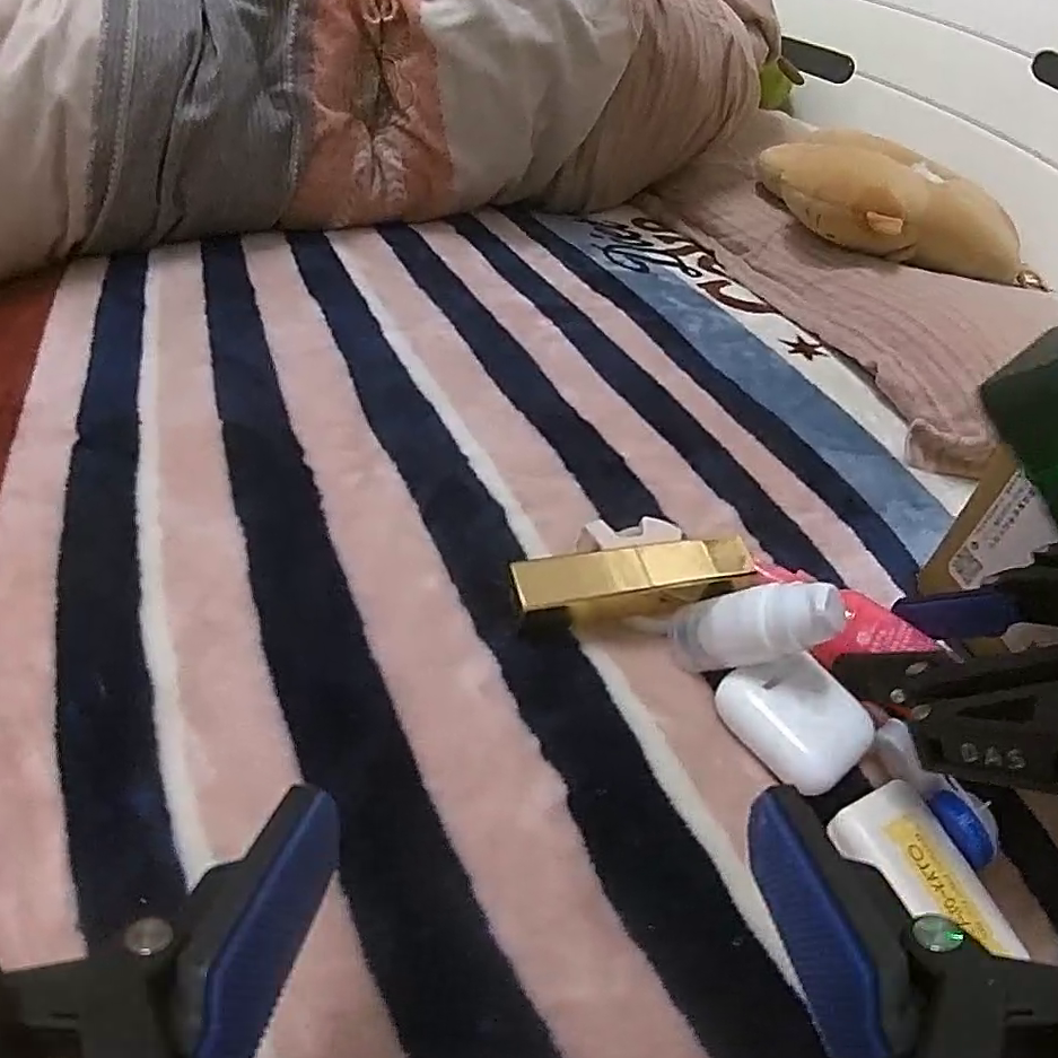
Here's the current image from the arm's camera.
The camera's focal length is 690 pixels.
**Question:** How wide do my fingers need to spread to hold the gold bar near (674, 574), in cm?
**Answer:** 2.4 cm.

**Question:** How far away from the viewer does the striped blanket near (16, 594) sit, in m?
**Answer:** 0.189 m.

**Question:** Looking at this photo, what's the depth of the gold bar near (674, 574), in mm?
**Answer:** 231 mm.

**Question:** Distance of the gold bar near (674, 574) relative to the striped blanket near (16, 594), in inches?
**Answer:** 9.1 in.

